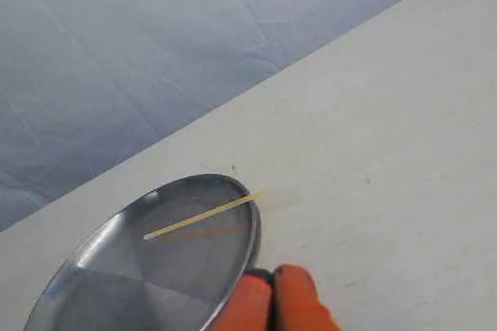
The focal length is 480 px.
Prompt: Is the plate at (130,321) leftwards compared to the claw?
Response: Yes

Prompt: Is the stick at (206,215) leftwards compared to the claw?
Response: Yes

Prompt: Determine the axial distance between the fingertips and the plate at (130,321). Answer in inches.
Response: 10.0

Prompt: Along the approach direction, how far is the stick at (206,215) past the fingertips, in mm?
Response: 342

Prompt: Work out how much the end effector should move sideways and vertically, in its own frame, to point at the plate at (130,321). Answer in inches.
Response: 4.9 left; 7.8 down

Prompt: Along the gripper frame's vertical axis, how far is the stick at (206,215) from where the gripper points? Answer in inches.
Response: 5.4 down

